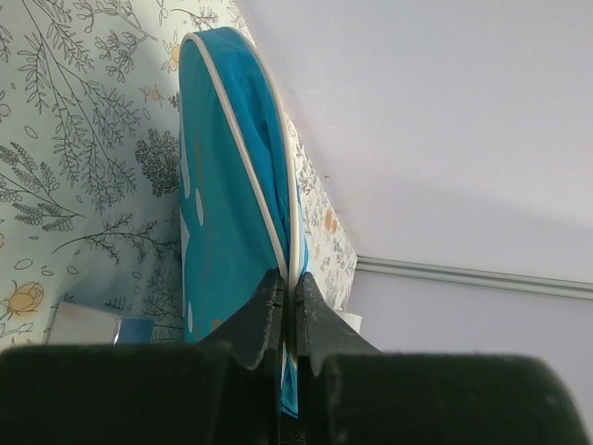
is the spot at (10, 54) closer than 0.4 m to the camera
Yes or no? Yes.
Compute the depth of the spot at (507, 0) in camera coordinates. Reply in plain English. Looks like 0.329 m.
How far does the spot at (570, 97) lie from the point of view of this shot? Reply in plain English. Maybe 0.399 m.
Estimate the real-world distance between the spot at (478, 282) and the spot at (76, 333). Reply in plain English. My estimate is 0.835 m.
